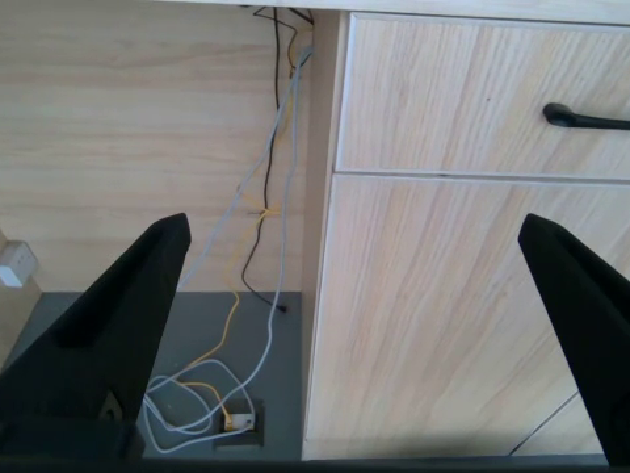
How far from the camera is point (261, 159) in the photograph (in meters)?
0.935

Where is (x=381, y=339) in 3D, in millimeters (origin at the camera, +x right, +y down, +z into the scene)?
(85, 132, 560)

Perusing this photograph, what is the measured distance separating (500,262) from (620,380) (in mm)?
390

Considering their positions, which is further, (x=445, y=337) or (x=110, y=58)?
(x=110, y=58)

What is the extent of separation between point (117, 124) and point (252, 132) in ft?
0.857

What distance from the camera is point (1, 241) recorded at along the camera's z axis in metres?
1.069

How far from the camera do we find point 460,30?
0.295 metres

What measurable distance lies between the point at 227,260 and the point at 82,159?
0.400 metres

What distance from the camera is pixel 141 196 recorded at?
3.319 feet

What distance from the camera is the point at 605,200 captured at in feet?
1.304

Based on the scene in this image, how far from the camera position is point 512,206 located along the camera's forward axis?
401 mm

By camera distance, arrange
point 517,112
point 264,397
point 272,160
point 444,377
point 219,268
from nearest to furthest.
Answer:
1. point 517,112
2. point 444,377
3. point 272,160
4. point 264,397
5. point 219,268

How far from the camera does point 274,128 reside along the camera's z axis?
0.879 meters

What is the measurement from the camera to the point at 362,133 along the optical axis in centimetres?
34.8

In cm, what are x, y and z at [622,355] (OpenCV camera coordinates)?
(6.0, 2.3, 8.5)

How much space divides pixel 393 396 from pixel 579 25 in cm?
54.1

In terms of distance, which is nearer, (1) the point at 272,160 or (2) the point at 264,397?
(1) the point at 272,160

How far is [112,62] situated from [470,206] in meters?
0.694

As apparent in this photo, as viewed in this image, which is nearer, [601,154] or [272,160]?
[601,154]

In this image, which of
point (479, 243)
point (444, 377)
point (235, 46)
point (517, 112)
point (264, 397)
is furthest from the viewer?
point (264, 397)

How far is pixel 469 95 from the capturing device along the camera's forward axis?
1.074 ft

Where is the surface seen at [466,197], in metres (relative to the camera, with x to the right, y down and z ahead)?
(0.135, -0.033, 0.394)

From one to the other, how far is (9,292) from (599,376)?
128.5 centimetres
